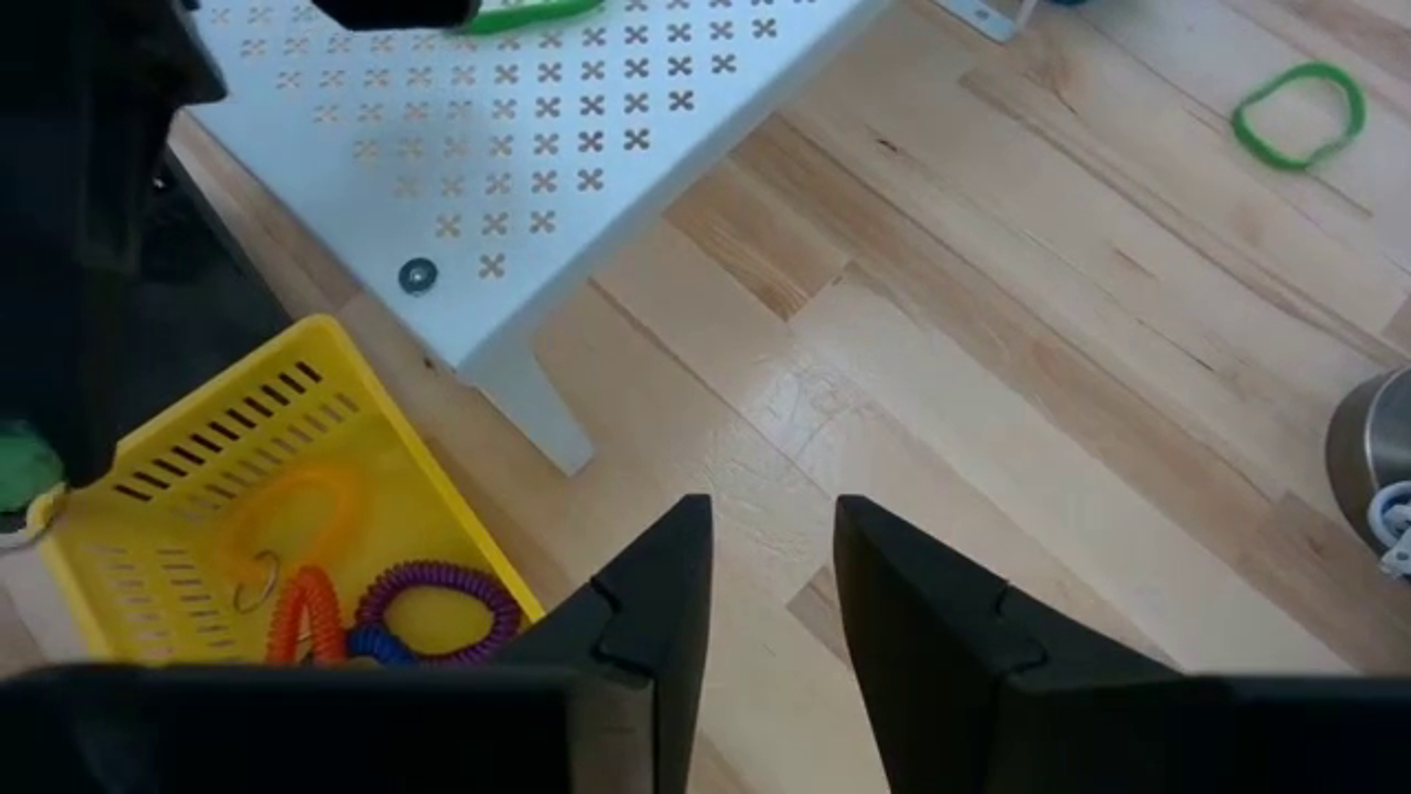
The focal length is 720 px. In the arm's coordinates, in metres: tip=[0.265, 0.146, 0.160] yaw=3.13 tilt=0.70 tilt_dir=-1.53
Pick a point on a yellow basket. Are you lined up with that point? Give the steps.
Yellow basket: at (296, 411)
Where the gripper would land if it went straight down: (752, 600)
Gap right in the image ≈ -0.176 m
Gap up in the image ≈ 0.067 m
Image right, in the arm's axes = (cos(yaw), sin(yaw)) = (cos(3.13), sin(3.13)) = (-1.000, 0.012)
Image up, in the arm's axes = (-sin(yaw), cos(yaw)) = (-0.012, -1.000)
Move = gap right · image right + gap up · image up = -0.176 · (-1.000, 0.012) + 0.067 · (-0.012, -1.000) = (0.175, -0.069) m
Goal = tip + move = (0.265, 0.146) + (0.175, -0.069) = (0.440, 0.077) m
Length of the move = √(0.175² + (-0.069)²) = 0.188 m
Lined up (within 0.02 m)? 0.188 ≥ 0.02, so no
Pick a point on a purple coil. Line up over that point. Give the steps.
Purple coil: at (424, 572)
Where the gripper would land if it went straight down: (752, 600)
Gap right in the image ≈ -0.125 m
Gap up in the image ≈ 0.009 m
Image right, in the arm's axes = (cos(yaw), sin(yaw)) = (cos(3.13), sin(3.13)) = (-1.000, 0.012)
Image up, in the arm's axes = (-sin(yaw), cos(yaw)) = (-0.012, -1.000)
Move = gap right · image right + gap up · image up = -0.125 · (-1.000, 0.012) + 0.009 · (-0.012, -1.000) = (0.125, -0.010) m
Goal = tip + move = (0.265, 0.146) + (0.125, -0.010) = (0.390, 0.136) m
Length of the move = √(0.125² + (-0.010)²) = 0.125 m
Lined up to begin with (within 0.02 m)? 0.125 ≥ 0.02, so no
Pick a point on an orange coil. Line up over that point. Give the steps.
Orange coil: at (305, 596)
Where the gripper would land if it went straight down: (752, 600)
Gap right in the image ≈ -0.160 m
Gap up in the image ≈ -0.002 m
Image right, in the arm's axes = (cos(yaw), sin(yaw)) = (cos(3.13), sin(3.13)) = (-1.000, 0.012)
Image up, in the arm's axes = (-sin(yaw), cos(yaw)) = (-0.012, -1.000)
Move = gap right · image right + gap up · image up = -0.160 · (-1.000, 0.012) + (-0.002) · (-0.012, -1.000) = (0.160, 0.000) m
Goal = tip + move = (0.265, 0.146) + (0.160, 0.000) = (0.425, 0.146) m
Length of the move = √(0.160² + 0.000²) = 0.160 m
Lined up to begin with (within 0.02 m)? 0.160 ≥ 0.02, so no
